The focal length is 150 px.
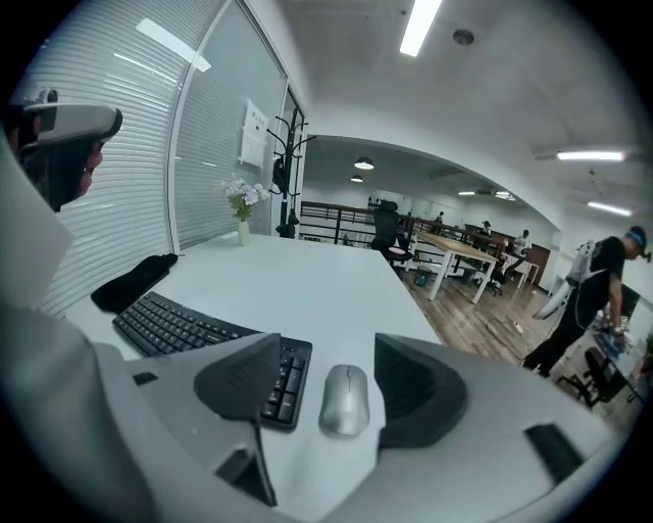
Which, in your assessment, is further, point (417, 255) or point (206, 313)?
point (417, 255)

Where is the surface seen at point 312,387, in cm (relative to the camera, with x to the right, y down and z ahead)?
(-2.0, 19.3, 19.1)

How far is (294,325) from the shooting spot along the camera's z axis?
0.31 metres

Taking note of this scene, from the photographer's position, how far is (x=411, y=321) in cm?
35.3

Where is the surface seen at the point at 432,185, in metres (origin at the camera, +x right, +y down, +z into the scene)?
(3.487, -2.414, 4.201)

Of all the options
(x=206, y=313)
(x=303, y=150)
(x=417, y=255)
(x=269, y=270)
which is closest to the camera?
(x=206, y=313)

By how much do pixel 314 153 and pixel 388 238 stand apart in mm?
4330

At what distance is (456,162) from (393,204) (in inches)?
59.82

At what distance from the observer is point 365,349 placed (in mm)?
268

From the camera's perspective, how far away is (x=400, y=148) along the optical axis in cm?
211.0

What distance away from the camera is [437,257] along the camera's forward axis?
2.94 metres

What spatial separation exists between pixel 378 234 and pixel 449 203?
4203 mm

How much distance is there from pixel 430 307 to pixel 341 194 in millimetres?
4524

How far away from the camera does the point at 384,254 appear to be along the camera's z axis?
7.007ft

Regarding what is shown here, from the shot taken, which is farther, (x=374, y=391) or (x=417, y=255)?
(x=417, y=255)

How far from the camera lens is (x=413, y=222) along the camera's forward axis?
96.48 inches

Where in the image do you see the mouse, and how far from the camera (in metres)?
[345, 400], 0.154 metres

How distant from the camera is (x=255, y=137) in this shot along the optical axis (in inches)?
37.40
